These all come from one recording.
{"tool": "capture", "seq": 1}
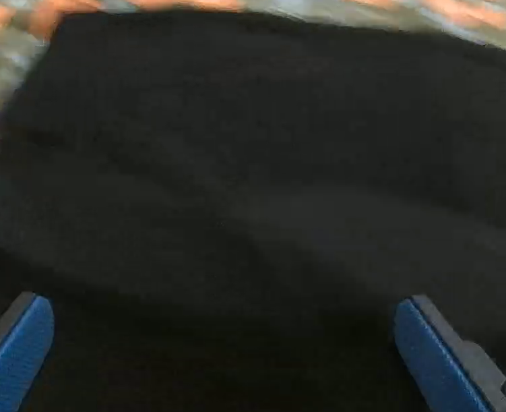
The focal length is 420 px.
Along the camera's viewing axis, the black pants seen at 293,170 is 18.6 centimetres out.
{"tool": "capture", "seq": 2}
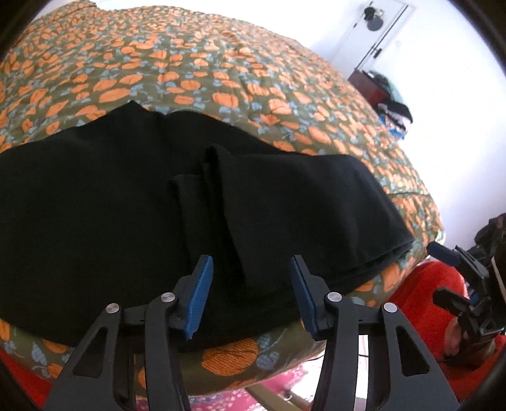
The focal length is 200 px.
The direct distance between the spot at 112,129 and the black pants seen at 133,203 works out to 10.2 centimetres.
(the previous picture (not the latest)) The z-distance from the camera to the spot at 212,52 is 24.3 centimetres.
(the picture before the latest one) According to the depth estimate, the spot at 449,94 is 22.8 centimetres from the camera.
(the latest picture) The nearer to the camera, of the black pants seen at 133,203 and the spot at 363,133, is the black pants seen at 133,203.
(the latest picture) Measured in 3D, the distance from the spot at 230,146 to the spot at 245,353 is 20.4 centimetres.
